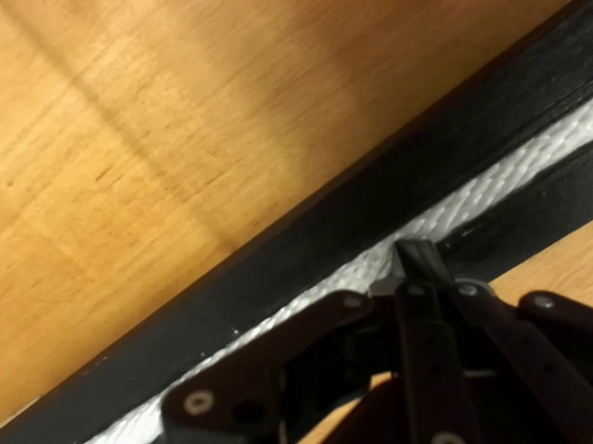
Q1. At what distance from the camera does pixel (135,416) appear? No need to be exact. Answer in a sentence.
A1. It's roughly 21 cm from the lens.

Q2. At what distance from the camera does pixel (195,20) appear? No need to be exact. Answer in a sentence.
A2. It's roughly 20 cm from the lens.

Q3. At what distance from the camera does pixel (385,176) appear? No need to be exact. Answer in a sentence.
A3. It's roughly 16 cm from the lens.

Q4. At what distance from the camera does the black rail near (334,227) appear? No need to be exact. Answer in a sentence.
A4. It's roughly 17 cm from the lens.

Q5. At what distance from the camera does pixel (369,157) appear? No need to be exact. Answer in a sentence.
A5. It's roughly 16 cm from the lens.

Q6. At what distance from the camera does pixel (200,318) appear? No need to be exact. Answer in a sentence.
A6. It's roughly 19 cm from the lens.

